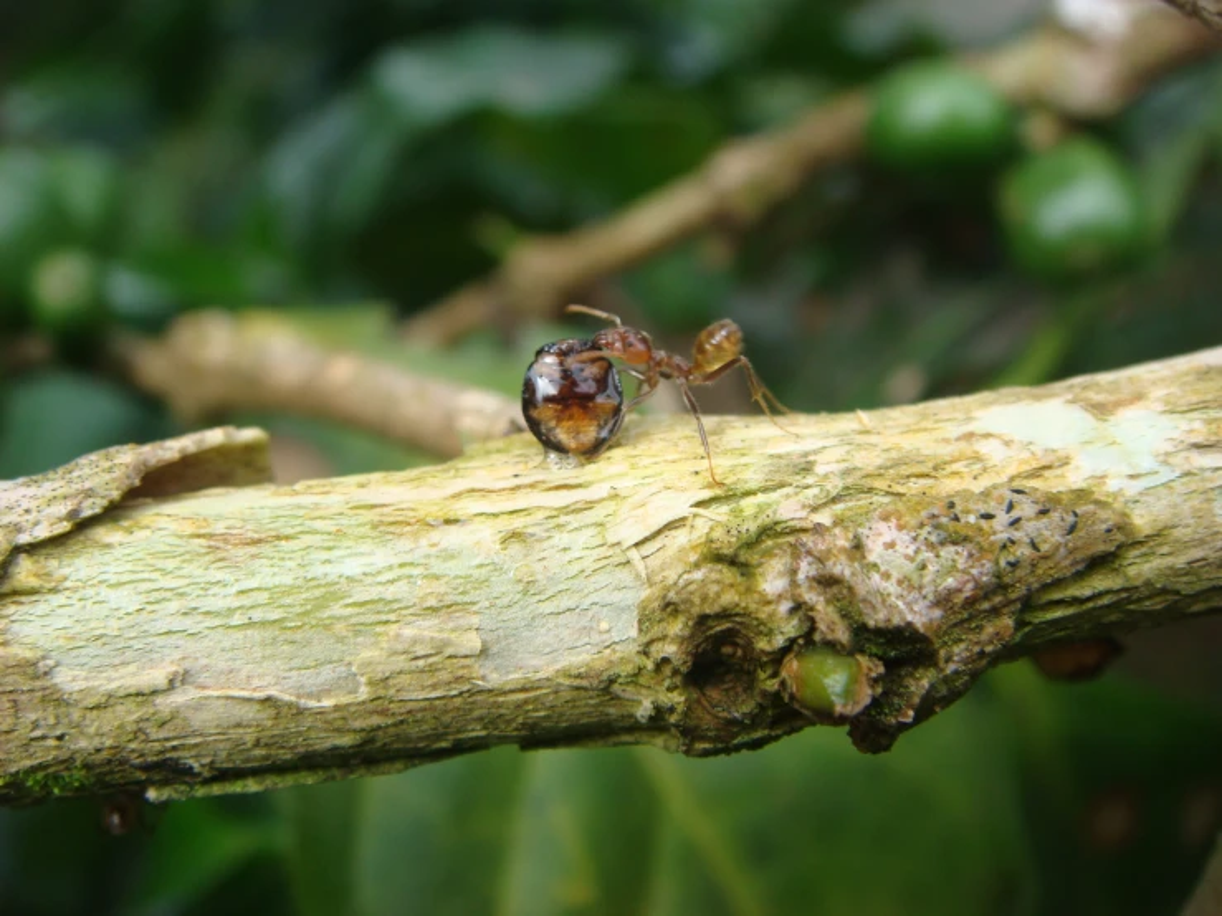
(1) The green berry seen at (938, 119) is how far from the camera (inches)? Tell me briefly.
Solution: The green berry seen at (938, 119) lies at roughly 5 in from the camera.
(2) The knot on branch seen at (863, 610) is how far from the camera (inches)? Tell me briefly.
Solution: The knot on branch seen at (863, 610) lies at roughly 3 in from the camera.
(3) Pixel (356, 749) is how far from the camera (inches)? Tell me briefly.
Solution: Pixel (356, 749) lies at roughly 3 in from the camera.
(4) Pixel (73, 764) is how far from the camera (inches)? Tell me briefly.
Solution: Pixel (73, 764) lies at roughly 3 in from the camera.
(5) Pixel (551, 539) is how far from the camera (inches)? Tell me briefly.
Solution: Pixel (551, 539) lies at roughly 3 in from the camera.
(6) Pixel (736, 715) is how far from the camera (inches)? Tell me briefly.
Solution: Pixel (736, 715) lies at roughly 3 in from the camera.
